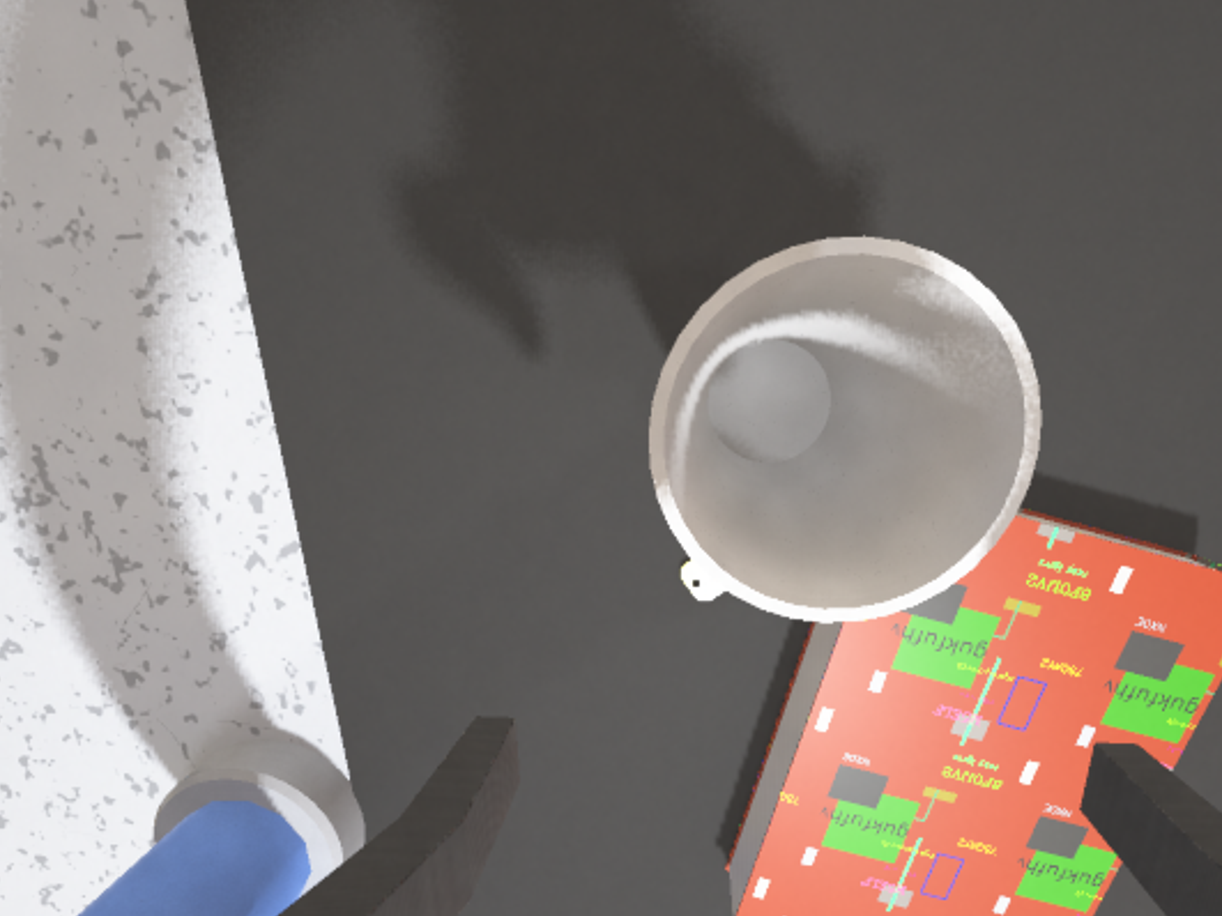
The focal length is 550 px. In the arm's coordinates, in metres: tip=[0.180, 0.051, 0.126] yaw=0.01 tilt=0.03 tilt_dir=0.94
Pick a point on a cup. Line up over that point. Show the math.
Cup: at (845, 429)
Spot straight below the gripper: (736, 526)
Gap right in the image ≈ 0.036 m
Gap up in the image ≈ 0.046 m
Image right, in the arm's axes = (cos(yaw), sin(yaw)) = (cos(0.01), sin(0.01)) = (1.000, 0.010)
Image up, in the arm's axes = (-sin(yaw), cos(yaw)) = (-0.010, 1.000)
Move = gap right * image right + gap up * image up = 0.036 * (1.000, 0.010) + 0.046 * (-0.010, 1.000) = (0.036, 0.046) m
Target = tip + move = (0.180, 0.051) + (0.036, 0.046) = (0.216, 0.097) m
Length of the move = sqrt(0.036^2 + 0.046^2) = 0.058 m
Lined up before the move (within 0.02 m)? 0.058 >= 0.02, so no
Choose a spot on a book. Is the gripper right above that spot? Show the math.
Book: at (976, 758)
Spot straight below the gripper: (736, 526)
Gap right in the image ≈ 0.095 m
Gap up in the image ≈ -0.082 m
Image right, in the arm's axes = (cos(yaw), sin(yaw)) = (cos(0.01), sin(0.01)) = (1.000, 0.010)
Image up, in the arm's axes = (-sin(yaw), cos(yaw)) = (-0.010, 1.000)
Move = gap right * image right + gap up * image up = 0.095 * (1.000, 0.010) + (-0.082) * (-0.010, 1.000) = (0.096, -0.081) m
Target = tip + move = (0.180, 0.051) + (0.096, -0.081) = (0.276, -0.030) m
Length of the move = sqrt(0.096^2 + (-0.081)^2) = 0.126 m
Lined up (within 0.02 m)? 0.126 >= 0.02, so no
